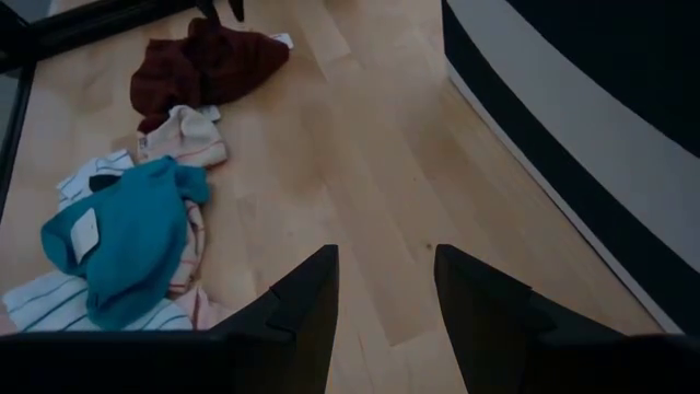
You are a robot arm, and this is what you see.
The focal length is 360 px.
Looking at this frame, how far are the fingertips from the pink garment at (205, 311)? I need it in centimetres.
22.8 centimetres, roughly.

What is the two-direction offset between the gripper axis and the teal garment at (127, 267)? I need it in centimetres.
Shift 18.2 centimetres left and 8.6 centimetres down.

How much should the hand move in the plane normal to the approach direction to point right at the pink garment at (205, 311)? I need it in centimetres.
Move 13.0 centimetres left and 12.7 centimetres down.

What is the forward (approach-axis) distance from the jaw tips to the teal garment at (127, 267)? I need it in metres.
The teal garment at (127, 267): 0.136 metres.

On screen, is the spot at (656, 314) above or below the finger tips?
In the 2D image, the spot at (656, 314) is below the finger tips.

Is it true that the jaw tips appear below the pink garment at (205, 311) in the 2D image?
No.

